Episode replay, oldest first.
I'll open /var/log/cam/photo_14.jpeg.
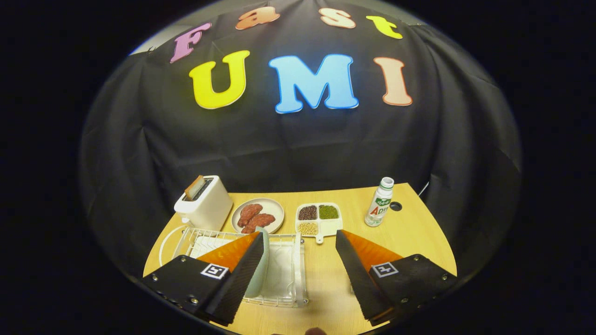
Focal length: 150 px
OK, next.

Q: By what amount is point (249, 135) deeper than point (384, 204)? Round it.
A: 0.24 metres.
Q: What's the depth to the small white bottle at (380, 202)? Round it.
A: 0.39 metres.
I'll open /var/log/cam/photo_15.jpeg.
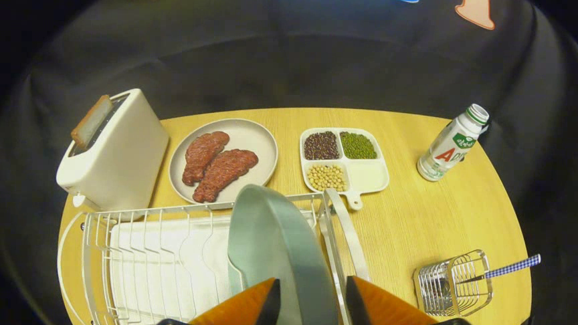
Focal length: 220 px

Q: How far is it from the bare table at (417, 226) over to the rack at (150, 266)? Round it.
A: 0.45 metres.
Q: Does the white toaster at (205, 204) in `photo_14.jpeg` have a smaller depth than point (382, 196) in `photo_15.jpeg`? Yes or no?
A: No.
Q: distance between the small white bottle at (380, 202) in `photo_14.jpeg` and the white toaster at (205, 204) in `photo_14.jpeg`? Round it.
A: 0.54 metres.
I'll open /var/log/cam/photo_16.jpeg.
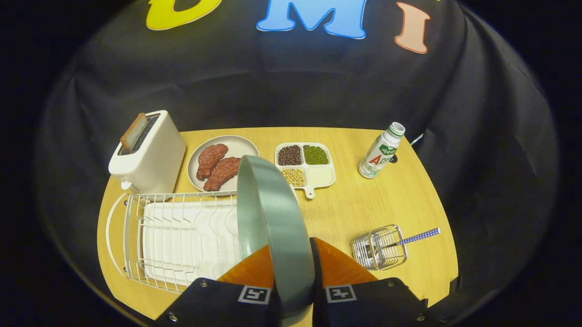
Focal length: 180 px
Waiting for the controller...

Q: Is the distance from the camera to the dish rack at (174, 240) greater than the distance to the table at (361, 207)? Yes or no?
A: No.
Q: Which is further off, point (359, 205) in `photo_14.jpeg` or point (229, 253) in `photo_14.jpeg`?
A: Point (359, 205) in `photo_14.jpeg`.
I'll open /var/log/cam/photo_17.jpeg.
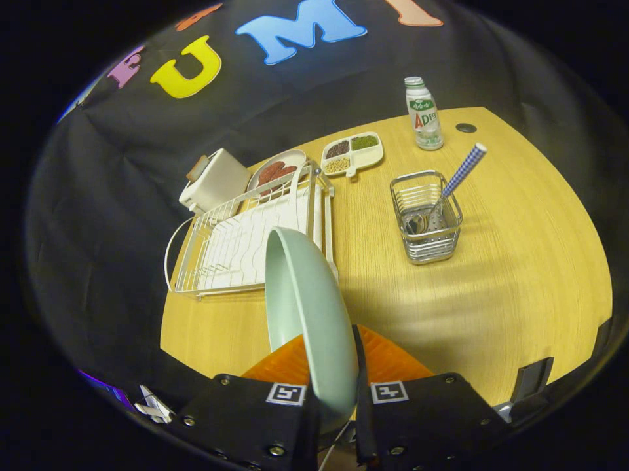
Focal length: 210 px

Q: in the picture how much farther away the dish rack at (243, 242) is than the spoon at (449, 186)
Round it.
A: 0.29 metres.
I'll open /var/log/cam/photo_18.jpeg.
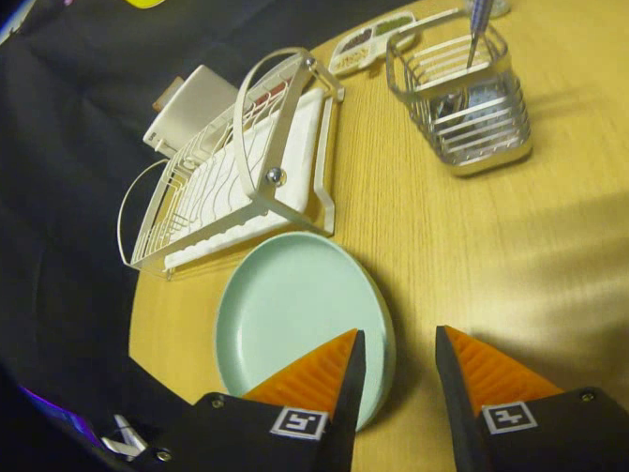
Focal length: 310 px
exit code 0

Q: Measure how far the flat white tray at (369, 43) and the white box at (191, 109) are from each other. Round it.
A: 0.37 metres.
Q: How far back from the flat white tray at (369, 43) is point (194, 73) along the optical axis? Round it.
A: 0.14 metres.
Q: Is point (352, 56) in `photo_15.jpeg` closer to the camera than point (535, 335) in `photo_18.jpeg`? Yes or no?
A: No.
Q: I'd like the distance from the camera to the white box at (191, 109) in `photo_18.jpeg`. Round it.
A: 0.54 metres.
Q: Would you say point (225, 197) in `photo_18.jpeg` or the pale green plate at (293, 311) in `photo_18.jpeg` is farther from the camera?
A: Point (225, 197) in `photo_18.jpeg`.
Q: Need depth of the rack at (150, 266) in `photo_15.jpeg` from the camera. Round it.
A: 0.26 metres.
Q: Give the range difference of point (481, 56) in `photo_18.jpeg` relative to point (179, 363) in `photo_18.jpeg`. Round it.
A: -0.23 metres.
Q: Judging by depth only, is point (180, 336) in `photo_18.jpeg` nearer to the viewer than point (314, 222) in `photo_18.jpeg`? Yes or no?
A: No.
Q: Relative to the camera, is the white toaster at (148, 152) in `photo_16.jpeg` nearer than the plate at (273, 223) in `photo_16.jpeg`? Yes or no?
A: No.
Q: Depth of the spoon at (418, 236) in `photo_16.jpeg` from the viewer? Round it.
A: 0.23 metres.
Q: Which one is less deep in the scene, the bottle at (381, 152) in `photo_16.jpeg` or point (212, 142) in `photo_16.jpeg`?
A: The bottle at (381, 152) in `photo_16.jpeg`.
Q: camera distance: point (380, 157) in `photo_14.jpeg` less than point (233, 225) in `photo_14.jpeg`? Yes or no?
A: No.
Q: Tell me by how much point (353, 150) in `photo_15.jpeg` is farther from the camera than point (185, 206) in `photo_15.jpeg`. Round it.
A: 0.16 metres.
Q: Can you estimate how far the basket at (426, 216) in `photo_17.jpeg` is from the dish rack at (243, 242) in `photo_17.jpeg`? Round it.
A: 0.40 metres.
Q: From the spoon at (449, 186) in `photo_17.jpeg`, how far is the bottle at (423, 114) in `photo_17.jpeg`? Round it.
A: 0.24 metres.
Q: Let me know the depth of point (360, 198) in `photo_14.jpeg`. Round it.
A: 0.61 metres.
